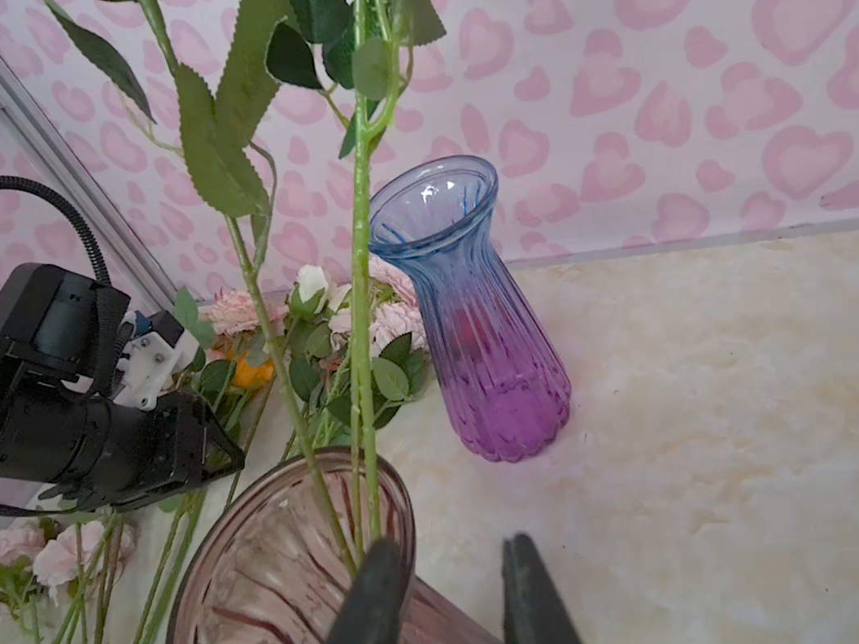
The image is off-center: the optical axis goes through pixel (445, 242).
from the fingertips to the purple-blue vase, what's the x, y, z offset in centimetres? axes are x right, y up, z backward.
(3.7, -2.4, -29.6)
